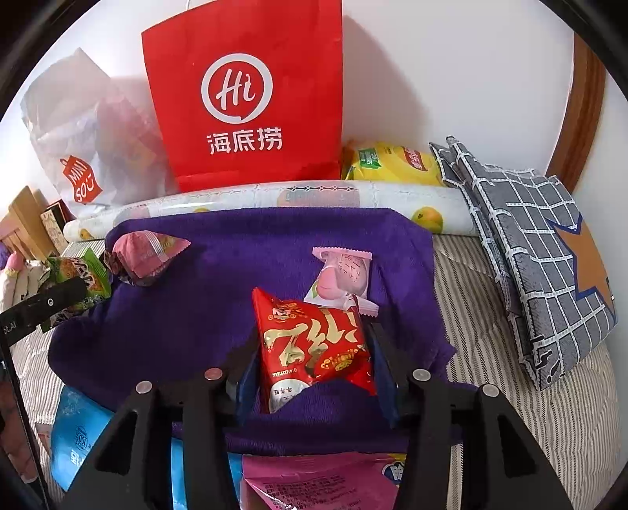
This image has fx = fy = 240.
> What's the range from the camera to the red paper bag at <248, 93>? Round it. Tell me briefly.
Approximately 8 inches.
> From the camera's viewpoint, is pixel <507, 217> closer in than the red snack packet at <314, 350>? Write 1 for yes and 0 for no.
0
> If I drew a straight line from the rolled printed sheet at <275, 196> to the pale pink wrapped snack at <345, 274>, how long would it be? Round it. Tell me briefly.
roughly 4 inches
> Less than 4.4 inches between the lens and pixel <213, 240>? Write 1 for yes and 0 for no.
0
